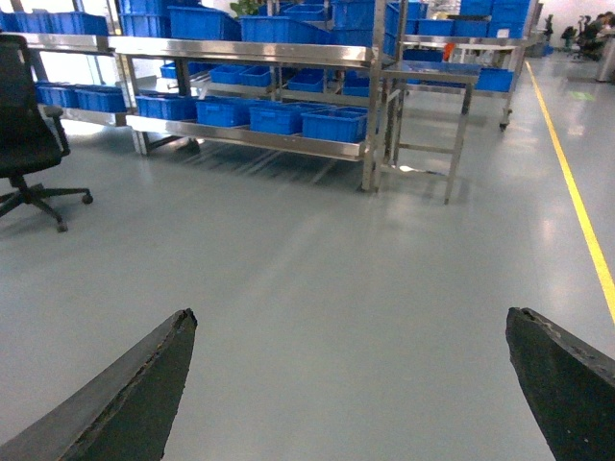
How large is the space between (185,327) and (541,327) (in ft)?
0.270

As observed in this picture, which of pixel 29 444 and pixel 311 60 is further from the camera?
pixel 311 60

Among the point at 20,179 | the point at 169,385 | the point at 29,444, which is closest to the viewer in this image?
the point at 29,444

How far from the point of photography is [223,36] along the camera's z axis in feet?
7.720

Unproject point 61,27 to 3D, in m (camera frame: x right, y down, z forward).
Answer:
(-1.792, -1.507, 2.729)

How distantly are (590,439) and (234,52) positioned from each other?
2579 millimetres

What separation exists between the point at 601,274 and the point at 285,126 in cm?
189.3

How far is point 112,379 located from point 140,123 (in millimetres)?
3195

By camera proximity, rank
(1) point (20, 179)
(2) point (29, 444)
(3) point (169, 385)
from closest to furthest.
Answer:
1. (2) point (29, 444)
2. (3) point (169, 385)
3. (1) point (20, 179)

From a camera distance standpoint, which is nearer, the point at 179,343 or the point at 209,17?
the point at 179,343

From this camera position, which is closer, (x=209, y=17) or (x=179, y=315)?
(x=179, y=315)

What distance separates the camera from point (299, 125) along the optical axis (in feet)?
8.348

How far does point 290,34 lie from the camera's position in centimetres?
222.6

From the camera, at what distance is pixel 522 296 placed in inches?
65.47

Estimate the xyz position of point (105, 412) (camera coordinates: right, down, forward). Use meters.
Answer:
(-0.035, 0.029, 0.064)

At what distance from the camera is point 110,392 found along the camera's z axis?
0.069 meters

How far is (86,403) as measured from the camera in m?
0.066

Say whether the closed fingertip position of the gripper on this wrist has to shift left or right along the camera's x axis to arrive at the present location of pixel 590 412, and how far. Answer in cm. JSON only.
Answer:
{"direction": "right", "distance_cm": 4.4}

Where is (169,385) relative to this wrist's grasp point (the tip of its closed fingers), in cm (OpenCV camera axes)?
(-4.1, 0.9, -1.7)

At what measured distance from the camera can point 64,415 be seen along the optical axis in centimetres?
6.4

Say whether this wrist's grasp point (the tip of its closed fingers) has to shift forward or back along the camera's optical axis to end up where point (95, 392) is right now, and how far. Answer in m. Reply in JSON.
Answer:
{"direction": "back", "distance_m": 0.032}

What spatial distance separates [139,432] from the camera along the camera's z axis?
7.3 cm

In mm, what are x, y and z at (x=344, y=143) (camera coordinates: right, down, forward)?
(181, -578, 2334)

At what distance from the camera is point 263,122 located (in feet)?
8.301

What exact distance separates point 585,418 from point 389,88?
2.428 metres

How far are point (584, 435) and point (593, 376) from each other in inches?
0.48

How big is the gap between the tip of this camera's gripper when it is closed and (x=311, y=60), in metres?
2.307
